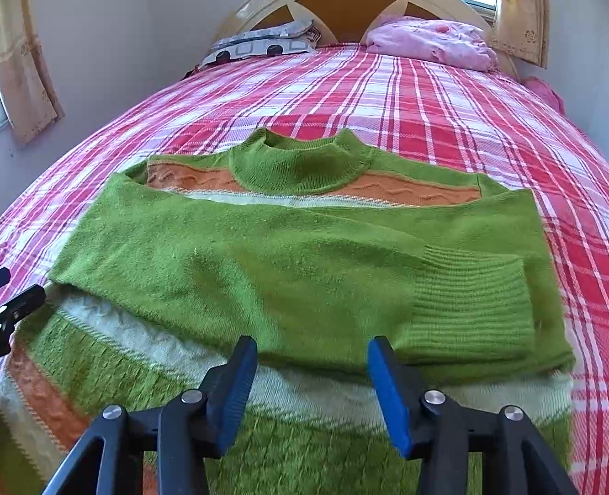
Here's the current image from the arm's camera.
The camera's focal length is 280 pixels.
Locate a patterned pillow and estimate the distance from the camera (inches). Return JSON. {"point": [262, 45], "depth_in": 46.0}
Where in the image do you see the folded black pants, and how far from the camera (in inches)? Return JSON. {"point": null, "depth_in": null}
